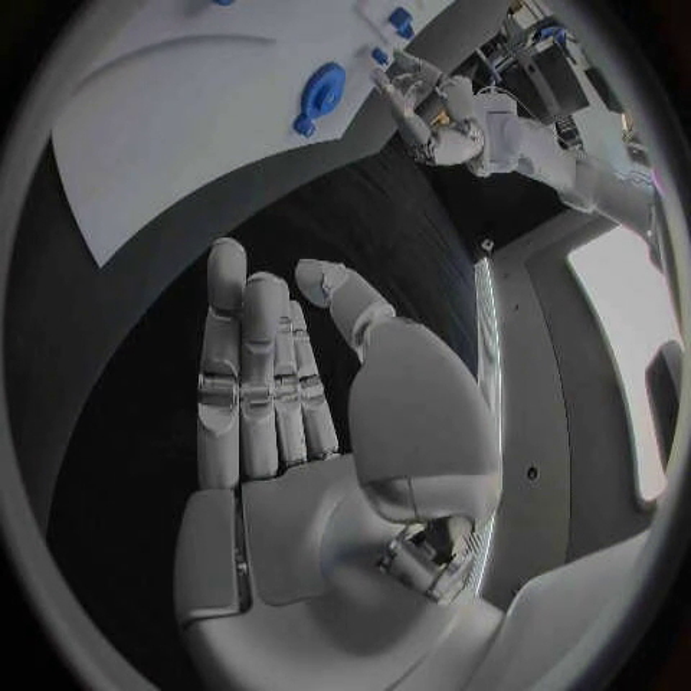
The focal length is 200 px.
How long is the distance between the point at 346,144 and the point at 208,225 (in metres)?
0.348

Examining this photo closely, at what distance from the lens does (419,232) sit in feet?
5.027

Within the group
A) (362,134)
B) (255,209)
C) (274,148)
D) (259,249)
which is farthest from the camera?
(259,249)

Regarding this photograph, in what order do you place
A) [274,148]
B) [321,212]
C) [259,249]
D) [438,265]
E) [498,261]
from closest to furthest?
1. [274,148]
2. [259,249]
3. [321,212]
4. [438,265]
5. [498,261]

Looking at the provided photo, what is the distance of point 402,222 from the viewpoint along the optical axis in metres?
1.379

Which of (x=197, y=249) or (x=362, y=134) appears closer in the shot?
(x=197, y=249)

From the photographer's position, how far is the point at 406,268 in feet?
4.159

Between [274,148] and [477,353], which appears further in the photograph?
[477,353]

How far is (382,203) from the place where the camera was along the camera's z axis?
1.258 metres

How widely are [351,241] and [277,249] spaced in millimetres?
446

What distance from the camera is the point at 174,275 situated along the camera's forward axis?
191mm

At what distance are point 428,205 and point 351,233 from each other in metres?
1.476

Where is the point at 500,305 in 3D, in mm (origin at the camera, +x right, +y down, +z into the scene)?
(2090, -412, 2001)

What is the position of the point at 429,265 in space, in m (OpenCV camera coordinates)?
(0.775, -0.550, 1.516)

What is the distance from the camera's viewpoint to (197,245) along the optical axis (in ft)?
0.658

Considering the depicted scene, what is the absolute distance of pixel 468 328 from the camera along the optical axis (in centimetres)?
185.1

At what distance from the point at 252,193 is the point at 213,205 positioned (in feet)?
0.235

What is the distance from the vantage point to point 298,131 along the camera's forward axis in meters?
0.178

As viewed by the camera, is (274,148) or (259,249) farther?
(259,249)

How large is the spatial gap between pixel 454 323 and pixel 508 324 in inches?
38.73

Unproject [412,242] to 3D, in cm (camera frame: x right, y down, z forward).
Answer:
(57.8, -65.5, 140.2)

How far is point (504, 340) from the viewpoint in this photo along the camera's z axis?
69.96 inches

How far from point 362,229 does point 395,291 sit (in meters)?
0.356
